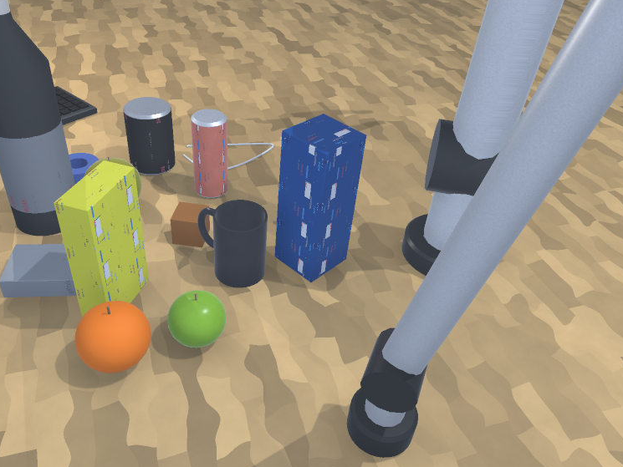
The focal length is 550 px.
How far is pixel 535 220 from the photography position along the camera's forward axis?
0.909m

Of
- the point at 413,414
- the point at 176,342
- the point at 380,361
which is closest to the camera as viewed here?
the point at 380,361

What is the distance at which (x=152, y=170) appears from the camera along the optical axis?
35.64 inches

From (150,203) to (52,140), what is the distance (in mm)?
184

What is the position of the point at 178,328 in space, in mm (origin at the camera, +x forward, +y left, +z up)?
(610, 147, -105)

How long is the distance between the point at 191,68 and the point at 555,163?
42.82 inches

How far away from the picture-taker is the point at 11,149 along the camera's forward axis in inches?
27.00

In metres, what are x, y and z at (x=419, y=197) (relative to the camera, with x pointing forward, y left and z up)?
(0.932, -0.183, 0.061)

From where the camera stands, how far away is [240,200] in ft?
2.361

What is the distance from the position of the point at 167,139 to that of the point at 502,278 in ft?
1.838

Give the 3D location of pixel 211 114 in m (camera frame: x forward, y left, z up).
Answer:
(0.818, 0.148, 0.179)

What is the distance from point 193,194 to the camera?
2.898 feet

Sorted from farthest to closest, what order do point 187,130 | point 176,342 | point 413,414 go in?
point 187,130, point 176,342, point 413,414

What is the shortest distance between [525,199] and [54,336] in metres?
0.540

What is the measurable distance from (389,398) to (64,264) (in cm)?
44.1

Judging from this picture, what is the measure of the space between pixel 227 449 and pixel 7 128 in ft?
1.521

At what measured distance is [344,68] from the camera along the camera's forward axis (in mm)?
1355

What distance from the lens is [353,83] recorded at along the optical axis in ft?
4.209

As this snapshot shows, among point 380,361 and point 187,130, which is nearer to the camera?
point 380,361

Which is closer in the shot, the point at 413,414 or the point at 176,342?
the point at 413,414

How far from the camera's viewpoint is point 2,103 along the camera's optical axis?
647 millimetres

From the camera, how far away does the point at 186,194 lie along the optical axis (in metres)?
0.882

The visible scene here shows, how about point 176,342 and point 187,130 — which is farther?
point 187,130
